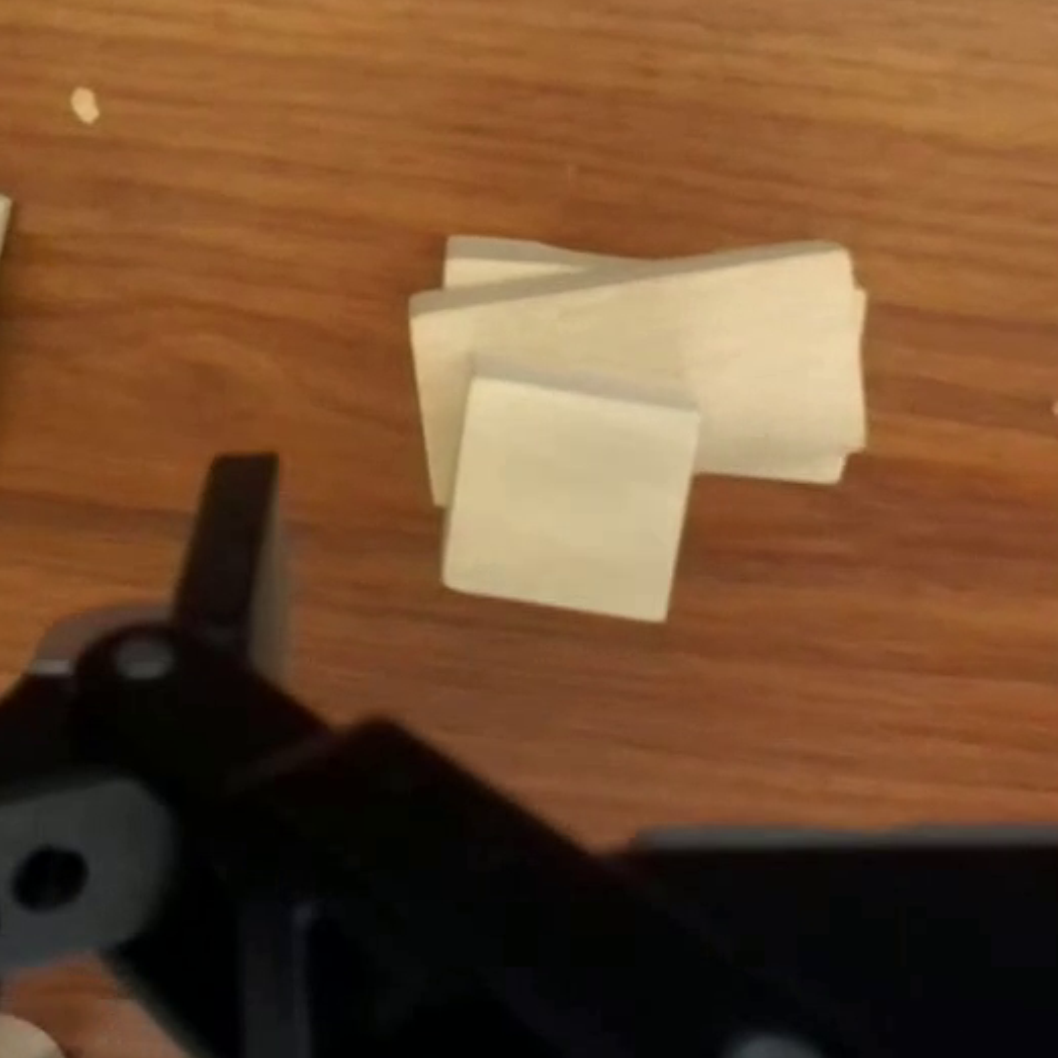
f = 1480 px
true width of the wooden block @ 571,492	3.4 centimetres.
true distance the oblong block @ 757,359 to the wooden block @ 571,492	3.5 centimetres.
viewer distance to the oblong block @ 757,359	22.1 centimetres.
